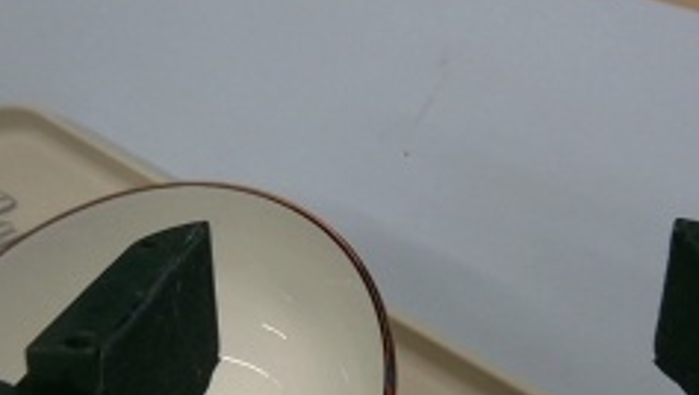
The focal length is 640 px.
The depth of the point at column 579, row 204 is 24.0 centimetres.
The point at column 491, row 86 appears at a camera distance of 29.0 centimetres.
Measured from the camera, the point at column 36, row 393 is 6.9 centimetres away.
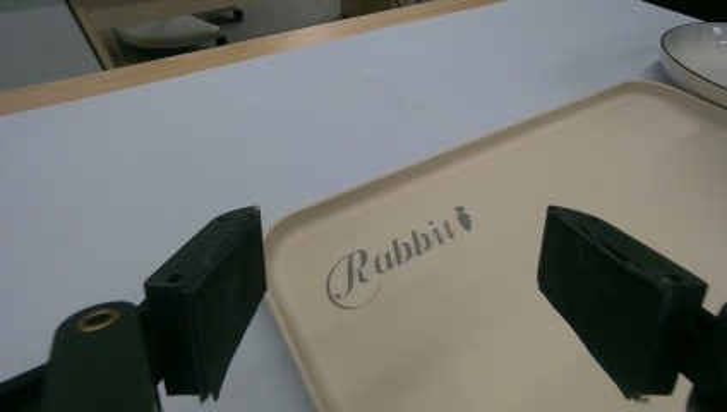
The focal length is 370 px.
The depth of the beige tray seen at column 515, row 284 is 20.2 centimetres.
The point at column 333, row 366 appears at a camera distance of 17.2 centimetres.
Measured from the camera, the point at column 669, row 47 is 35.4 centimetres away.
